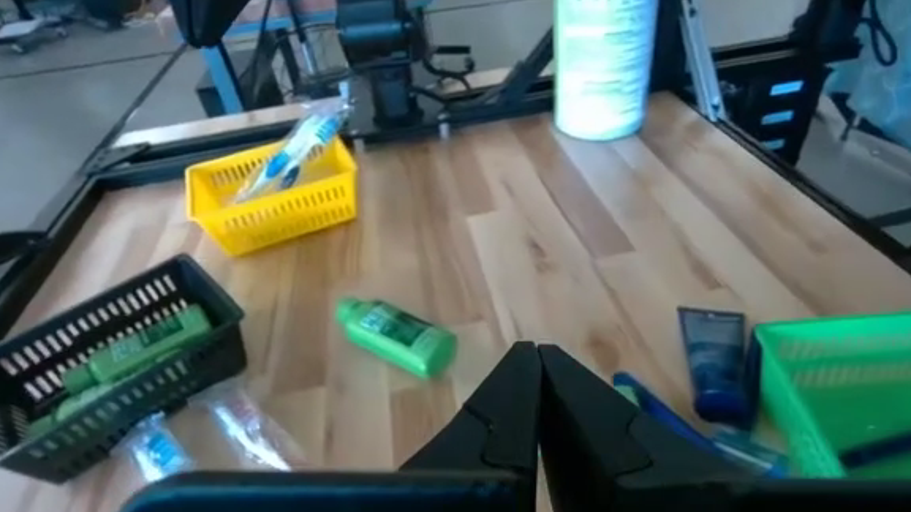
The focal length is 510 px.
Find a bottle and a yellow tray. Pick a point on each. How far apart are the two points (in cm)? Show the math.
Bottle: pixel (386, 331), depth ≈ 36.7 cm
Yellow tray: pixel (274, 218), depth ≈ 47.5 cm
Difference across the image ≈ 15.8 cm
Depth difference = 47.5 - 36.7 = 10.8 cm
Straight-line distance = √(difference across the image² + depth difference²) = √(15.8² + 10.8²) = 19.1 cm
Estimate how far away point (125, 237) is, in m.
0.54
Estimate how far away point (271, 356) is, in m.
0.39
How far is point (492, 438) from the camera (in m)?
0.07
